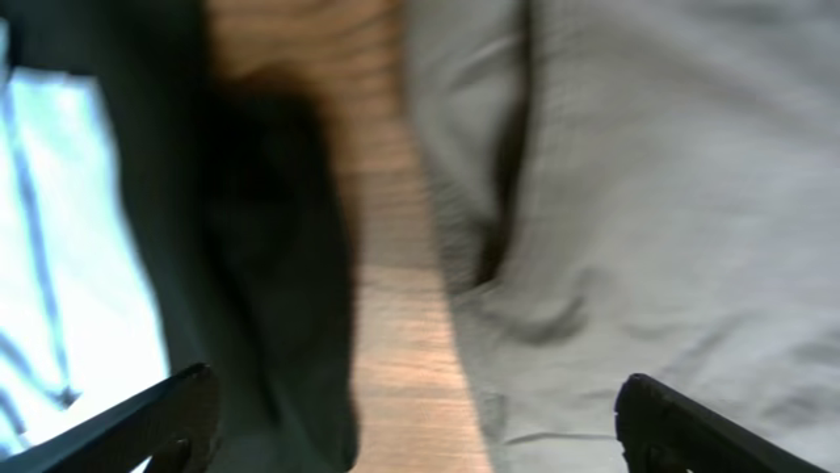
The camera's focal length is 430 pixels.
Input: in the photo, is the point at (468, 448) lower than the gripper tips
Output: Yes.
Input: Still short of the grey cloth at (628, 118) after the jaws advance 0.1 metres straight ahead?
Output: No.
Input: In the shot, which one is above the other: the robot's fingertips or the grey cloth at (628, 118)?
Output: The grey cloth at (628, 118).
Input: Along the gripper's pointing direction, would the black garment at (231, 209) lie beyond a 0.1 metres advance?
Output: No.
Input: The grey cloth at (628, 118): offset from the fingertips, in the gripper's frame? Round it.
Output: Right: 0.08 metres, up: 0.04 metres and forward: 0.09 metres.
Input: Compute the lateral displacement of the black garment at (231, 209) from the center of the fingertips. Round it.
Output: Left: 0.06 metres.
